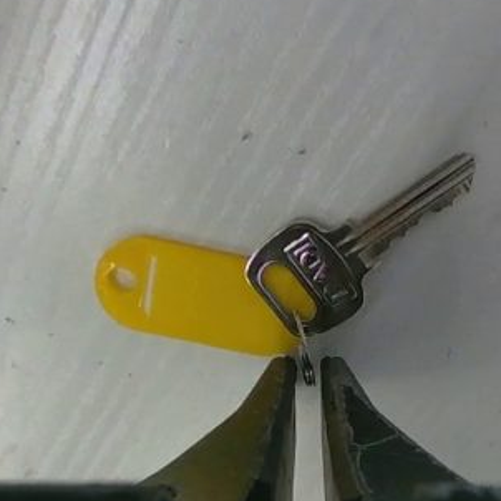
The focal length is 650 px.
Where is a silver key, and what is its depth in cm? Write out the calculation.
Pixel: (329, 261)
Edges: (273, 308), (461, 153)
Size in the image = √((461 − 273)² + (308 − 153)²) = 244 px
True size ≈ 5.1 cm
Distance from the camera = focal length × true size ÷ size in the image = 650 × 5.1 ÷ 244 = 13.6 cm
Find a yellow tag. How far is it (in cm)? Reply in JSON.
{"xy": [160, 286], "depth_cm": 14.3}
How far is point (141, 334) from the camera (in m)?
0.150
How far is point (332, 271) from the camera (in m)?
0.139
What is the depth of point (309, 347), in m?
0.150
